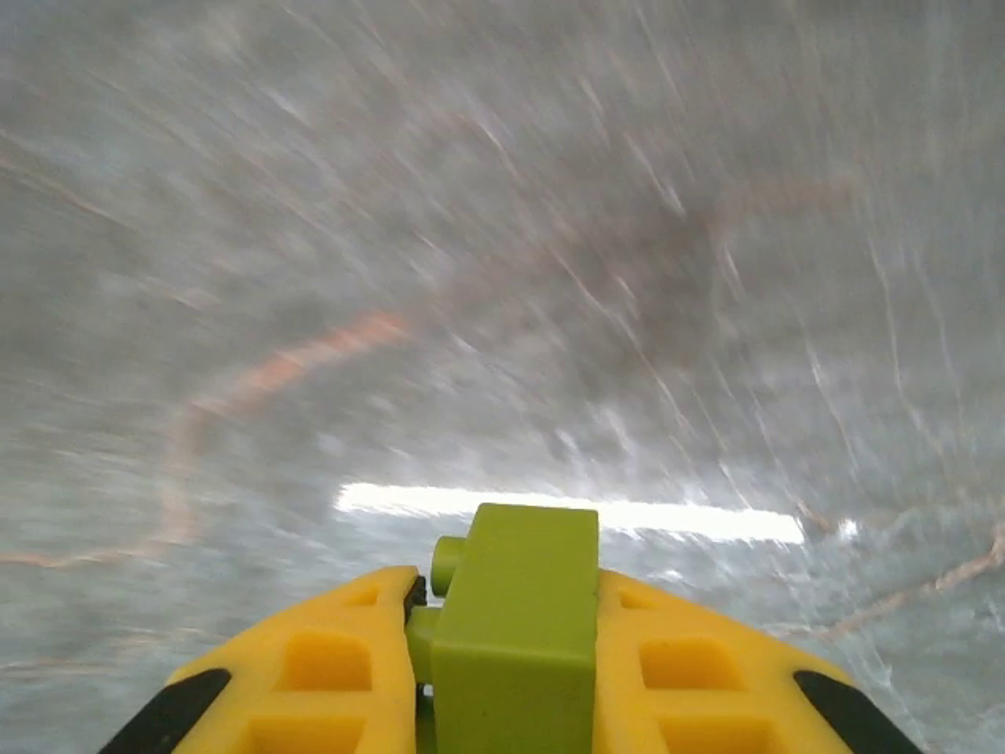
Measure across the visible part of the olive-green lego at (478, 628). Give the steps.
Actual size ≈ 2.2 cm
Edges: (409, 626), (595, 634)
Apparent size = √((595 - 409)² + (634 - 626)²) = 186 px
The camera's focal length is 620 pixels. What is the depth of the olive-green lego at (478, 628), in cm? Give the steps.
Distance = focal length · actual size / apparent size = 620 · 2.2 / 186 = 7.3 cm
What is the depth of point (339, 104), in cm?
15.3
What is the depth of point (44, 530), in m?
0.206
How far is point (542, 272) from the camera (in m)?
0.151
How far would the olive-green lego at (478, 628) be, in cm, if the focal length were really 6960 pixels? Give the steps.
Distance = focal length · actual size / apparent size = 6960 · 2.2 / 186 = 82.3 cm
